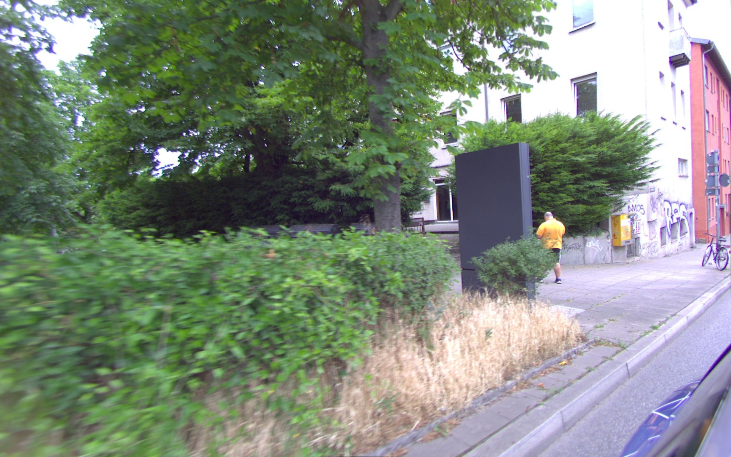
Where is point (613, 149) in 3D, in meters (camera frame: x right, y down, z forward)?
(7.15, -2.04, 10.69)

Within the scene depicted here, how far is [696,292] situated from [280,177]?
9871mm

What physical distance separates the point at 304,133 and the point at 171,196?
8.91m

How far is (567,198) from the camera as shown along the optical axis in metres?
10.8

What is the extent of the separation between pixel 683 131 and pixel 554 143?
12.3m

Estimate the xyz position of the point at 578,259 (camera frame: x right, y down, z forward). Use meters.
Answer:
(7.04, 1.09, 12.18)

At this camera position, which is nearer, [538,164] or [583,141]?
[538,164]

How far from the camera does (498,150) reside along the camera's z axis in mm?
5906

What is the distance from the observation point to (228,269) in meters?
12.7

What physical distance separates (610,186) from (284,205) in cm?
1069

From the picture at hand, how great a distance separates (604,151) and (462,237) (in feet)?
24.1

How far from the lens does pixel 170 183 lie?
1274 centimetres

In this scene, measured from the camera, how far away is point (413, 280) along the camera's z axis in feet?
30.8

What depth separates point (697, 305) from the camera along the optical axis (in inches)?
250

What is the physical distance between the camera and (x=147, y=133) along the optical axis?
9.99 meters

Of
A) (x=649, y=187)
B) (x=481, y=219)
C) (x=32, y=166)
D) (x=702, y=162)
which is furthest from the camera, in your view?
(x=702, y=162)

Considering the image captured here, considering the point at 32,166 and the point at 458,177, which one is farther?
the point at 32,166

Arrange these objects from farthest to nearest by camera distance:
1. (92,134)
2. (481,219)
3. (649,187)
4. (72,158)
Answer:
(649,187)
(72,158)
(92,134)
(481,219)

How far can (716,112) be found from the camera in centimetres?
2645

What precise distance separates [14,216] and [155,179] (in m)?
8.86

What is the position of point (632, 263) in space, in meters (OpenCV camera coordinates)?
(8.81, 1.22, 12.26)

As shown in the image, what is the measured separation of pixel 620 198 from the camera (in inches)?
494

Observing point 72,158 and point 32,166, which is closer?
point 72,158
